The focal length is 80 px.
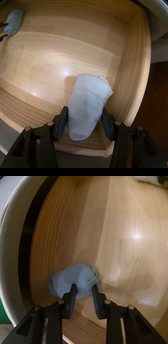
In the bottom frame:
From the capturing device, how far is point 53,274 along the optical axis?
0.187 metres

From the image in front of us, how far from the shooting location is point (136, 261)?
0.335 ft

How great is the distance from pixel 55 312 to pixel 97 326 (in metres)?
0.117

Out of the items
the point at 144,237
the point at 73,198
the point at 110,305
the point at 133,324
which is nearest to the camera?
the point at 133,324

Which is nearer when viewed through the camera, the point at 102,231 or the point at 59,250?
the point at 102,231

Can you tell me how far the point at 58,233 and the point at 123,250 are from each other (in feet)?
0.476

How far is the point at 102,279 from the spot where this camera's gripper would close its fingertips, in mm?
34

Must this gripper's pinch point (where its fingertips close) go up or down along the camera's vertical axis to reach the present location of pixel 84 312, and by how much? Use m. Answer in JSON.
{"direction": "down", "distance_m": 0.077}

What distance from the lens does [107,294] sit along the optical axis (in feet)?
0.419

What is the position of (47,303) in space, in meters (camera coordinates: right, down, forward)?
(-0.082, 0.099, 0.147)

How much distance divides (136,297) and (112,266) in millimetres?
67

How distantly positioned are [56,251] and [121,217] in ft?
0.543

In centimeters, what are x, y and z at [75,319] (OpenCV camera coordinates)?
(-1.7, 12.0, 12.7)

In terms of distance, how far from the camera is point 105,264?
0.134 meters

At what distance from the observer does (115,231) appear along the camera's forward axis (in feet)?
0.404

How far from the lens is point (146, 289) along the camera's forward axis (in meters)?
0.088

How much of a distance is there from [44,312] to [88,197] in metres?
0.240

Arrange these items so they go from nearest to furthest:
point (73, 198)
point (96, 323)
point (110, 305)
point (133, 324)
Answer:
1. point (133, 324)
2. point (110, 305)
3. point (96, 323)
4. point (73, 198)

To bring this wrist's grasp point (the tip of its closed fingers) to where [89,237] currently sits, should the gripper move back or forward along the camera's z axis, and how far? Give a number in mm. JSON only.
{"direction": "forward", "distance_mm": 26}

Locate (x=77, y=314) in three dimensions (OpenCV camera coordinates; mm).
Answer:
(-14, 120, 148)

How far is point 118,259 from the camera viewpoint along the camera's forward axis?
12.0 cm

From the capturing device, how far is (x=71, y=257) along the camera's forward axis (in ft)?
0.594

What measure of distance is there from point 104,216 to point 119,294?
14.4cm

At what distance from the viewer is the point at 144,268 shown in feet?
0.306

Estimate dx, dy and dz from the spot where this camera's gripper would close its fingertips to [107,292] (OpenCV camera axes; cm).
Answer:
(4.1, 1.4, 0.0)

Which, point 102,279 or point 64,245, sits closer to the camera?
point 102,279

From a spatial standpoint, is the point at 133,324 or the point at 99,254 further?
the point at 99,254
